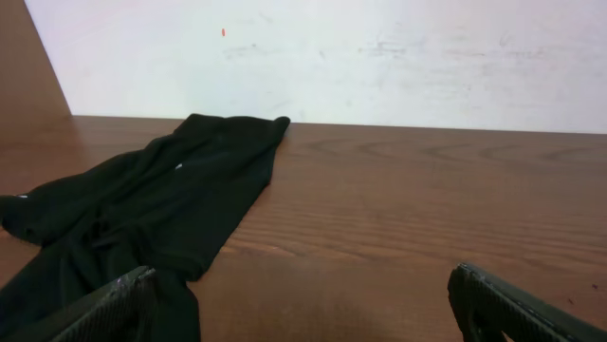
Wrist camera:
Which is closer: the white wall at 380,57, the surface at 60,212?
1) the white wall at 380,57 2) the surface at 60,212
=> 2
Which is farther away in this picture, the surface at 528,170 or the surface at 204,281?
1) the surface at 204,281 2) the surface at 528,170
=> 2
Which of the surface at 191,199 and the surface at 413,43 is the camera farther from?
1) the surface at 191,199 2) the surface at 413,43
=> 2
